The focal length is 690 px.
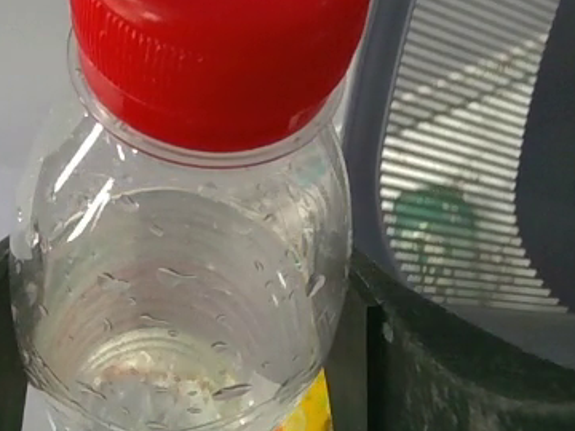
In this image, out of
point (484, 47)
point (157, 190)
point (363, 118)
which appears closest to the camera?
point (157, 190)

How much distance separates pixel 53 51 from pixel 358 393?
612 mm

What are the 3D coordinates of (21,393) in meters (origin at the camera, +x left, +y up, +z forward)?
(0.050, -0.033, 0.127)

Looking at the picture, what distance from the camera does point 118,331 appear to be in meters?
0.112

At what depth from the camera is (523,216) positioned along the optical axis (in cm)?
34.3

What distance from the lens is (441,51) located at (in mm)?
321

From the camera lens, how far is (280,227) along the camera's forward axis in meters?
0.109

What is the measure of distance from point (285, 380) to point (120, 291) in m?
0.034

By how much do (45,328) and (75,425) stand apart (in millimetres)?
23

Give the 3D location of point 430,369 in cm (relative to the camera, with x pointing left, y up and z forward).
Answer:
(-1.5, -1.7, 7.9)

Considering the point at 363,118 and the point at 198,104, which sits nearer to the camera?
the point at 198,104

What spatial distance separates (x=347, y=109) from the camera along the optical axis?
30.8cm

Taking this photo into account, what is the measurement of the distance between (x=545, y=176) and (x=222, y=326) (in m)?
0.284

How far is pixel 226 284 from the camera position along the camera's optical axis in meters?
0.110

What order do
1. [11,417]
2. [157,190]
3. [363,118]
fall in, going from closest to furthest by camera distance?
1. [157,190]
2. [11,417]
3. [363,118]

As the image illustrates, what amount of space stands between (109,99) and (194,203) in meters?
0.023

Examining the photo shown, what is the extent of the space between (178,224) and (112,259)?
12mm

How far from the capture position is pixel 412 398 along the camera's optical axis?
0.083 m

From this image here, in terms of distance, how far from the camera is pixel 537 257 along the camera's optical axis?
0.342 m

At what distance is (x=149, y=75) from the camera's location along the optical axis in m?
0.077

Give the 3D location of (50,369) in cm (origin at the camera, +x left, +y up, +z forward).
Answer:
(4.1, -2.7, 11.9)

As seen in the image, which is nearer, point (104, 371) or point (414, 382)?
point (414, 382)

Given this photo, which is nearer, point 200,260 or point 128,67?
point 128,67
